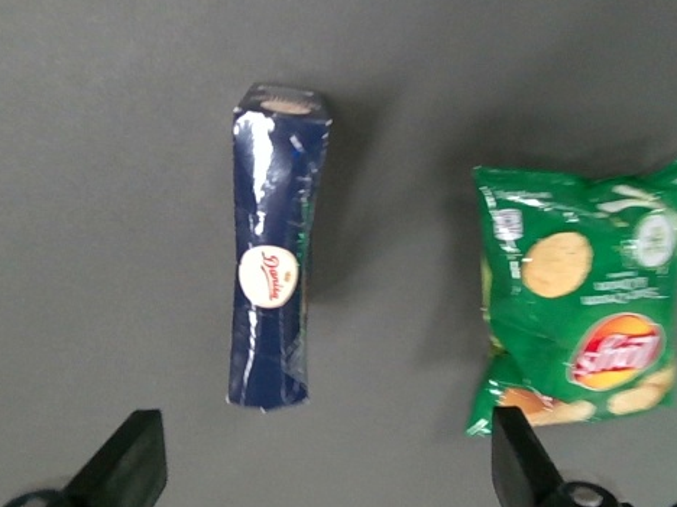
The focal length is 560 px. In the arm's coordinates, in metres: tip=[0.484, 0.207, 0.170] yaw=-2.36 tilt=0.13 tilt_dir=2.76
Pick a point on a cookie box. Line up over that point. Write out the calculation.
Cookie box: at (274, 250)
Spot straight below the gripper: (326, 223)
Error right in the picture ≈ -0.023 m
Error up in the picture ≈ 0.015 m (as if seen from straight overhead; perspective puts the point's pixel below the landing spot)
Picture right, in the arm's axes = (cos(yaw), sin(yaw)) = (cos(-2.36), sin(-2.36)) = (-0.710, -0.704)
Picture up, in the arm's axes = (-sin(yaw), cos(yaw)) = (0.704, -0.710)
Move = error right · picture right + error up · picture up = -0.023 · (-0.710, -0.704) + 0.015 · (0.704, -0.710) = (0.027, 0.006) m
Target = tip + move = (0.484, 0.207) + (0.027, 0.006) = (0.511, 0.213) m
Length of the move = √(0.027² + 0.006²) = 0.028 m
Lined up to begin with (within 0.02 m)? 0.028 ≥ 0.02, so no
